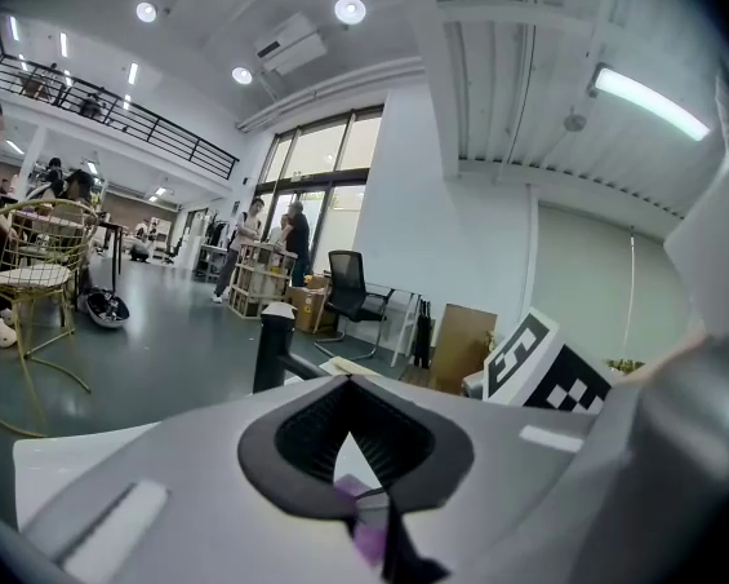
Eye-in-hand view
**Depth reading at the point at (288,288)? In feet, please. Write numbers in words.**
Eight feet.

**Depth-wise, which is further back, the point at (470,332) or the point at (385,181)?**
The point at (385,181).

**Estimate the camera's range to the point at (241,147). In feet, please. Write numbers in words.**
Fourteen feet.

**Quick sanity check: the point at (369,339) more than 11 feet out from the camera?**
No.

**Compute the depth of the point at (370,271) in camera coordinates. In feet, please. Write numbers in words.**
Nine feet.

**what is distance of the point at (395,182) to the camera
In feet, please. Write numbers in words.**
Eight feet.

